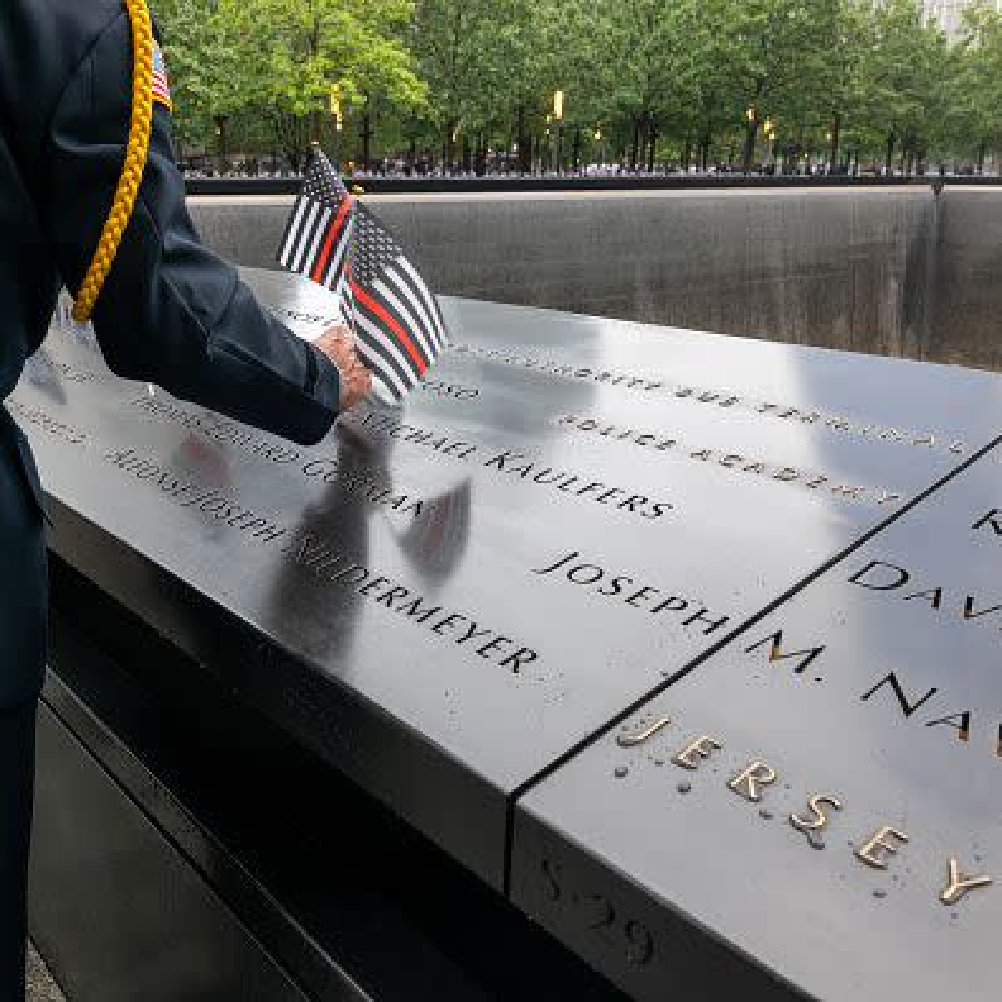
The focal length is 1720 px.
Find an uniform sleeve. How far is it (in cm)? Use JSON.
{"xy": [170, 269], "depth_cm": 160.7}
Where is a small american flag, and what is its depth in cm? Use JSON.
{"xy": [390, 309], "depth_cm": 224.8}
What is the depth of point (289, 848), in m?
1.885
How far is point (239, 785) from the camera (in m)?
2.007
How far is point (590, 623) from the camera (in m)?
1.666
